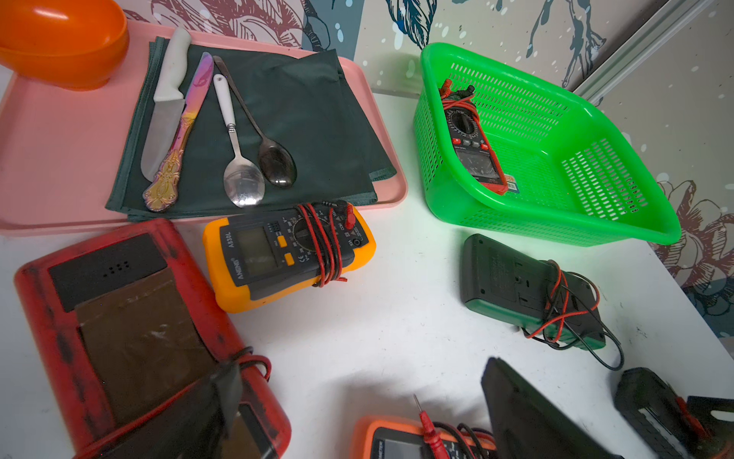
- With a barrier placed midway between the red multimeter seen at column 119, row 317 and the yellow multimeter seen at column 285, row 249, which side of it in the image, left or right, would the arm reach to grab the yellow multimeter seen at column 285, row 249?
1: left 2: right
- 2
- Would telling the robot to swing its gripper rightward in the camera frame send it away from it or toward it, with respect to the red multimeter seen at column 119, row 317?
1: toward it 2: away from it
- 2
